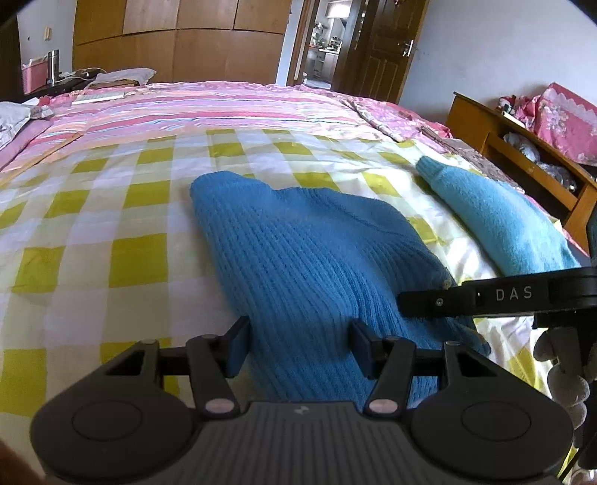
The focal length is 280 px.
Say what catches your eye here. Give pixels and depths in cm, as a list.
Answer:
- blue ribbed sweater (310, 257): 17.4 cm
- teal garment (496, 220): 31.0 cm
- yellow-checked bedsheet (93, 239): 21.7 cm

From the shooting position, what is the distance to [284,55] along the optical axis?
1.86 metres

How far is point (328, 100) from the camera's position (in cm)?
89.7

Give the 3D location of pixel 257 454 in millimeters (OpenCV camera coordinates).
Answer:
(-9, 39, 44)

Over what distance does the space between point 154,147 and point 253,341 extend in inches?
15.82

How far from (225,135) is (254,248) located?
0.36m

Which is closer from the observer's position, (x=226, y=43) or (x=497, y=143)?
(x=497, y=143)

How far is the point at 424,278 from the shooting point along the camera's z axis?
0.18m

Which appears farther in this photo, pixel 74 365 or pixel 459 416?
pixel 74 365

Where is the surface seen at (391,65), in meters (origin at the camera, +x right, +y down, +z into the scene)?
(0.854, -1.812, 2.047)

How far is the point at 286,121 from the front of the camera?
0.59m

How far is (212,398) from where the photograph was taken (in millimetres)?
62

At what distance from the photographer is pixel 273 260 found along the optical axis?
0.557ft

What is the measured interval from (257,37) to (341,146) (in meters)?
1.86

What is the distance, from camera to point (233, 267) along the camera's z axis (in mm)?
170

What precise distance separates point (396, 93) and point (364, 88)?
1.824 feet

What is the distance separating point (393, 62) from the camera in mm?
2023

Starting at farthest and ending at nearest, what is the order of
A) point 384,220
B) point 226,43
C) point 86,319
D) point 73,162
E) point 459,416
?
point 226,43
point 73,162
point 384,220
point 86,319
point 459,416
